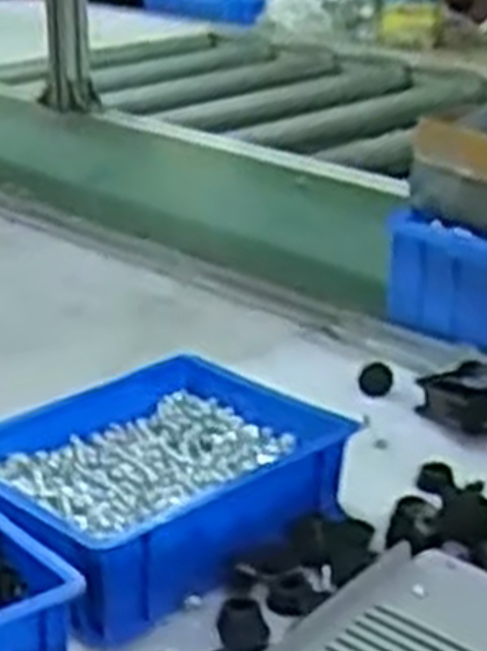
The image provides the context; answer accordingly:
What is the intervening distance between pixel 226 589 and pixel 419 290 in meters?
0.421

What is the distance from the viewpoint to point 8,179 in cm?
141.5

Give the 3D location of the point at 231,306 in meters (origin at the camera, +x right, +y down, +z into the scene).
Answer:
(-0.010, -0.015, 1.038)

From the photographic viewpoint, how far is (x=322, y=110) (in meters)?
1.867

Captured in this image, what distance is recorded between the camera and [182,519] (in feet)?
1.981

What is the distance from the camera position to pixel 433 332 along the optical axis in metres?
0.993

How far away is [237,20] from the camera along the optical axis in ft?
7.825

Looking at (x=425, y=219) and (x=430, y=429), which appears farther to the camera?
(x=425, y=219)

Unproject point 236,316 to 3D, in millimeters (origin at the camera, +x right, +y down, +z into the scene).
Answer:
(-6, -7, 1020)

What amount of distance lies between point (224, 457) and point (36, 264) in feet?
1.543

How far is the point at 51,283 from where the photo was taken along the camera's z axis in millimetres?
1077

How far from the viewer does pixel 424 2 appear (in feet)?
7.900

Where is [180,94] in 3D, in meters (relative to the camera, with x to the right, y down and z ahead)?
(-0.105, -0.375, 2.097)

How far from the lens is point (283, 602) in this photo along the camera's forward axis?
24.88 inches

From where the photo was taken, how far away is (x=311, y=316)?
40.10 inches

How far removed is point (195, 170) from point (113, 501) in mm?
752

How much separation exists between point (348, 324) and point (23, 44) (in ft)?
5.402

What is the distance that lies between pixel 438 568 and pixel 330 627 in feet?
0.214

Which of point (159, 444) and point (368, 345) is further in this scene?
point (368, 345)

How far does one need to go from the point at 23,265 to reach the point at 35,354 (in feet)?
0.552

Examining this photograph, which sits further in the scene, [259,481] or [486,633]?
[259,481]

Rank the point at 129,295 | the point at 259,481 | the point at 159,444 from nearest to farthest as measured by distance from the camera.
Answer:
the point at 259,481, the point at 159,444, the point at 129,295

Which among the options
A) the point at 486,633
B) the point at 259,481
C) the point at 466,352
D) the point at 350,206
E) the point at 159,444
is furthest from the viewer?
the point at 350,206
